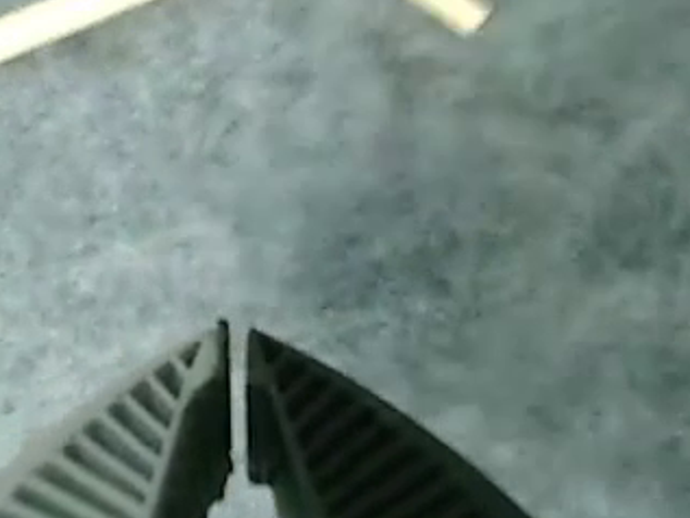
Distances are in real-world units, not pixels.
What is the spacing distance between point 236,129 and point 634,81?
65mm

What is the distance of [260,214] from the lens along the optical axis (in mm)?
168

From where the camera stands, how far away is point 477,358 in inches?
6.75

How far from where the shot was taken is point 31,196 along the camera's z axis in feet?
0.556

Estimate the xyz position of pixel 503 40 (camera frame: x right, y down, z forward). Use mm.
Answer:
(26, -35, 158)

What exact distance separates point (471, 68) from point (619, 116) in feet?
0.082

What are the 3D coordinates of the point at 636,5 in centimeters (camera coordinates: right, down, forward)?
(4.6, -4.0, 15.5)

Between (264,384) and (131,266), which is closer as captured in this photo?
(264,384)

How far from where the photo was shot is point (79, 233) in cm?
17.1

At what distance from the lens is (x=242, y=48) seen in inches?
6.33

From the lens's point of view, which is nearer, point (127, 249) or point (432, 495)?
point (432, 495)

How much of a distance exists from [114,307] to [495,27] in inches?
3.18

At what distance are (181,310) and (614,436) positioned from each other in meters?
0.078

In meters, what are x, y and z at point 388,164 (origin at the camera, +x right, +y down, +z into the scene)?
(0.007, -0.016, 0.165)

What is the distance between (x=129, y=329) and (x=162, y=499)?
80 mm

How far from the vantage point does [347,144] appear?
0.538 ft

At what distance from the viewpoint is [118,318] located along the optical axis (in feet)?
0.570

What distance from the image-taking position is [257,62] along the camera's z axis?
0.161 meters

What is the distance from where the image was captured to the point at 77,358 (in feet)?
0.578

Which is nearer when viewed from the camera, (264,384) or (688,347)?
(264,384)

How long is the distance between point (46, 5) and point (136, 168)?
0.031 m
